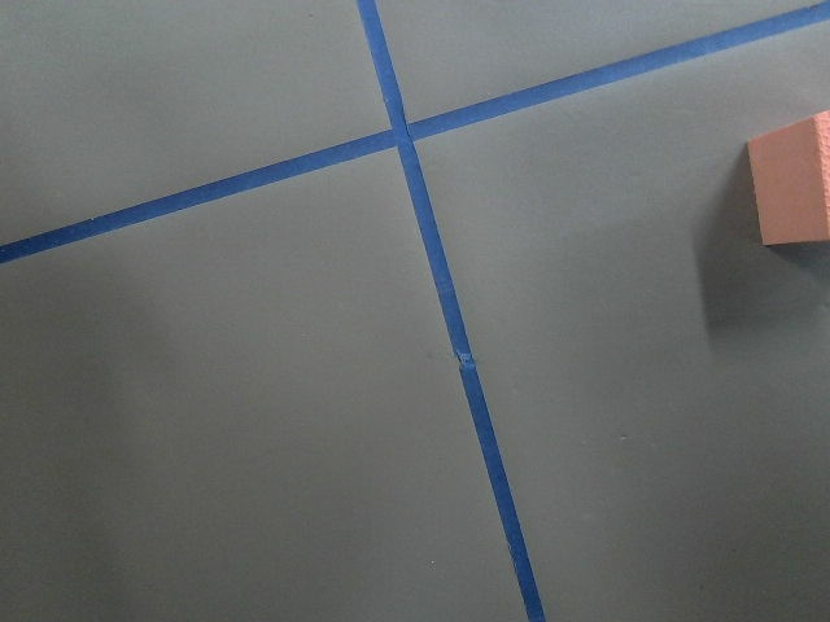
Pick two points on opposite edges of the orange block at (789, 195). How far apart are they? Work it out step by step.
Actual size ≈ 5.8 cm
Edge pixels: (789, 126), (789, 241)
Apparent size = 241 - 126 = 115 px
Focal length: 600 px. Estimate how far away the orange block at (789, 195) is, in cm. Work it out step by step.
Distance = focal length × actual size / apparent size = 600 × 5.8 / 115 = 30.3 cm
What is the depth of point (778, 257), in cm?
33.8
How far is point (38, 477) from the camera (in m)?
0.369
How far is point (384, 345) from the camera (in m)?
0.352
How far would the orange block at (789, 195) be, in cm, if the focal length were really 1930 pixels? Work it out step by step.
Distance = focal length × actual size / apparent size = 1930 × 5.8 / 115 = 97.3 cm
